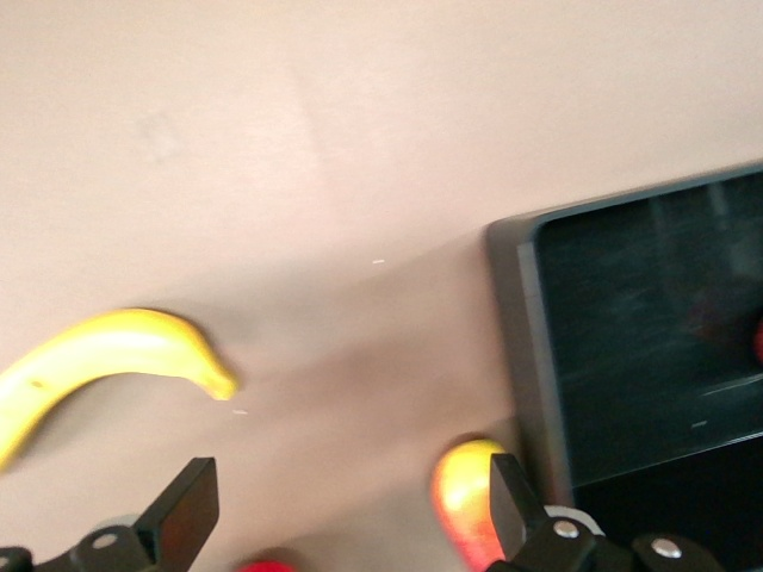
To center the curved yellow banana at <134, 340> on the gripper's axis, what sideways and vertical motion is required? left: 142 mm, then up: 23 mm
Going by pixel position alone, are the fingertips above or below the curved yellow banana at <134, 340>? below
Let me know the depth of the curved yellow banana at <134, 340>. 277 mm
